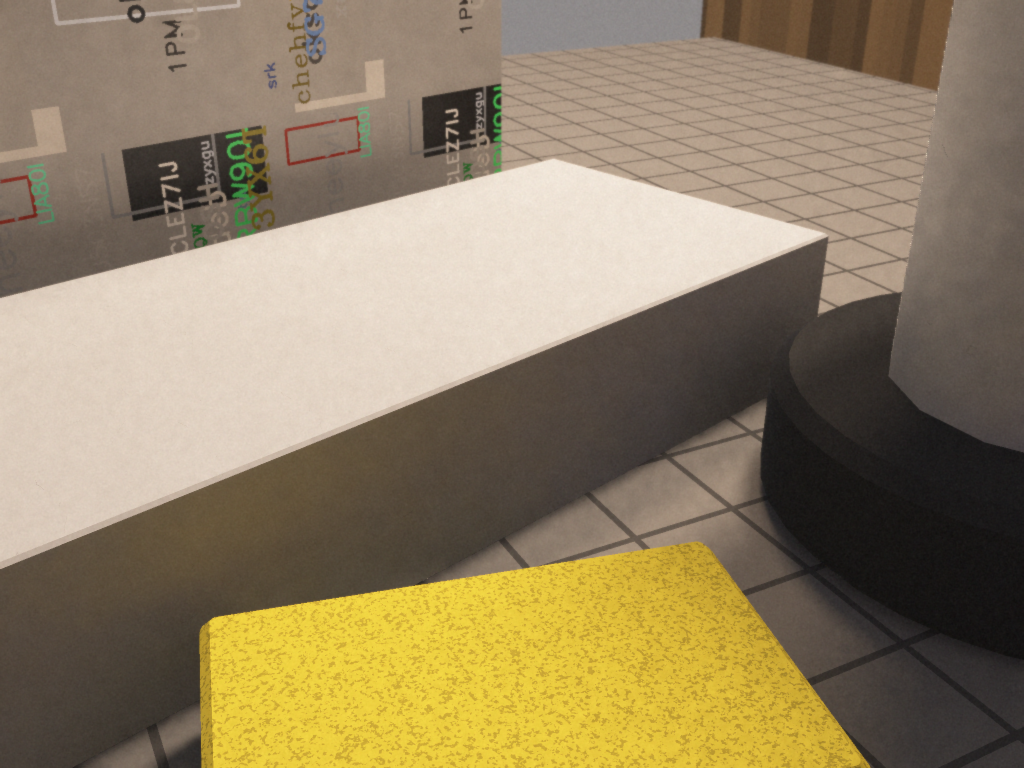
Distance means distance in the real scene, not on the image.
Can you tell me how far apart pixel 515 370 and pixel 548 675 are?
0.082 meters

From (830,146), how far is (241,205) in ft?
1.228

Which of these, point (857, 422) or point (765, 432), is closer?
point (857, 422)

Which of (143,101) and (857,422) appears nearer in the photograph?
(857,422)

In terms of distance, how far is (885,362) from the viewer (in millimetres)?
276

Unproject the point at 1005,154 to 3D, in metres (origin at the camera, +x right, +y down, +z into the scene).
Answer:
(0.099, -0.046, 0.219)

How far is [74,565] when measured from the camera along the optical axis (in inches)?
7.30

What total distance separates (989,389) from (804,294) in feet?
0.322

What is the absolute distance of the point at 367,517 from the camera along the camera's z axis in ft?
0.756

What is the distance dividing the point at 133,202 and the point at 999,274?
0.244 meters

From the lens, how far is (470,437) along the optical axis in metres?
0.245

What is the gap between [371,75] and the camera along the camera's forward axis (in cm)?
37.4

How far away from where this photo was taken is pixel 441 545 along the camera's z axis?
25.0 cm

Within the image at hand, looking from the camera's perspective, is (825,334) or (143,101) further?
(143,101)

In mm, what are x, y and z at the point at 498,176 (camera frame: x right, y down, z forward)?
(-5, -72, 379)

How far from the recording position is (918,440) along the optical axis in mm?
240

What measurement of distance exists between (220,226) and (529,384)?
0.152 m

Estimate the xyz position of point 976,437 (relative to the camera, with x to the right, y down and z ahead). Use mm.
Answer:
(103, 12, 241)

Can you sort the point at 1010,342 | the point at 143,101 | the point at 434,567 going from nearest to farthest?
the point at 1010,342 < the point at 434,567 < the point at 143,101

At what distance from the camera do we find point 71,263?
0.326 metres

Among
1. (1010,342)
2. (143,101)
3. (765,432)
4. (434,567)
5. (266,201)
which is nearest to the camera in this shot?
(1010,342)

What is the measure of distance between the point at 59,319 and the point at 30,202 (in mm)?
65

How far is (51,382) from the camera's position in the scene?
23.5 cm
